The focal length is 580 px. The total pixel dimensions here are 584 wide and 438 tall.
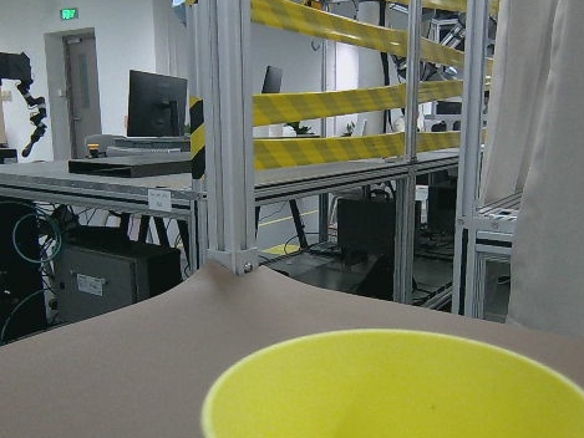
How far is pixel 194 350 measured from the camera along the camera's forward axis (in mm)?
390

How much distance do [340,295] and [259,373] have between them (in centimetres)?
37.3

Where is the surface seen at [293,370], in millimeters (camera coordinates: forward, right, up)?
(141, 0, -37)

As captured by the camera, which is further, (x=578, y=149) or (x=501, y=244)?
(x=501, y=244)

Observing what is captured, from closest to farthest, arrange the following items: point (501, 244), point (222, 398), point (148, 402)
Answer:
1. point (222, 398)
2. point (148, 402)
3. point (501, 244)

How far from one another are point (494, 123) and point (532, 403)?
1123 millimetres

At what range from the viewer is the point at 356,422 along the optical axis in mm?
148

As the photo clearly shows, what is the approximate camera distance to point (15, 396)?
1.070 feet

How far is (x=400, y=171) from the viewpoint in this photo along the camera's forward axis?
214.9 cm

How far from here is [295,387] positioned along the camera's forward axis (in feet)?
0.464

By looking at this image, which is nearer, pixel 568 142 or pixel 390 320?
pixel 390 320

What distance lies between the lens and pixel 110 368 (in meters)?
0.359

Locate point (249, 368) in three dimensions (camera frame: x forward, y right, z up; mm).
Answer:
(132, -10, -34)

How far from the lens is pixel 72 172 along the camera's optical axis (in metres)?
1.940

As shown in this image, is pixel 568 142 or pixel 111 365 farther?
pixel 568 142

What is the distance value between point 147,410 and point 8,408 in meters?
0.075

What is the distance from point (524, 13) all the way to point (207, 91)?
2.670 ft

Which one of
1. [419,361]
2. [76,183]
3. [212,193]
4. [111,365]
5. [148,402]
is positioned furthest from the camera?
[76,183]

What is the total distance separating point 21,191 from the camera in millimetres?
1879

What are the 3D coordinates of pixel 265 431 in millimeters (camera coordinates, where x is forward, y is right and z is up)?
(135, -6, -50)

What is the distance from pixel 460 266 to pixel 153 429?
81.1 centimetres

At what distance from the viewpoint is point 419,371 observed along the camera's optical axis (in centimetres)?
14.5

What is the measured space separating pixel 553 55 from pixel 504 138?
0.980 feet
